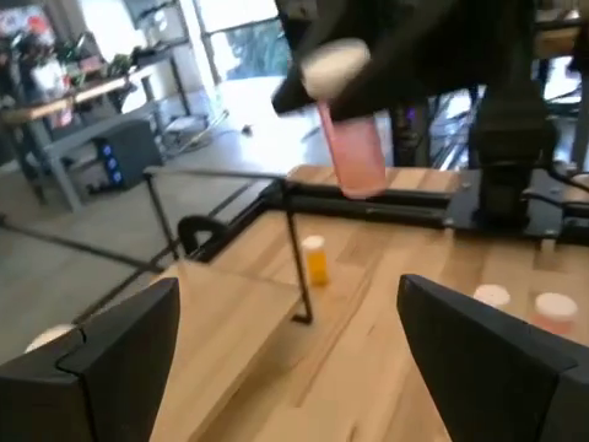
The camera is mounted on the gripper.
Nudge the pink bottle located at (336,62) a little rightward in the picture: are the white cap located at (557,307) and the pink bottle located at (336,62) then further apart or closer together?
closer together
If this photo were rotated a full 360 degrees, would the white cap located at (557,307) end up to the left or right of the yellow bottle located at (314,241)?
right
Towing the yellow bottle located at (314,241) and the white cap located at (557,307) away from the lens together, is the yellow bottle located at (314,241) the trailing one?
no
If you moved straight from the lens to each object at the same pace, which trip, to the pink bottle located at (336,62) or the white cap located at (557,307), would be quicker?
the pink bottle
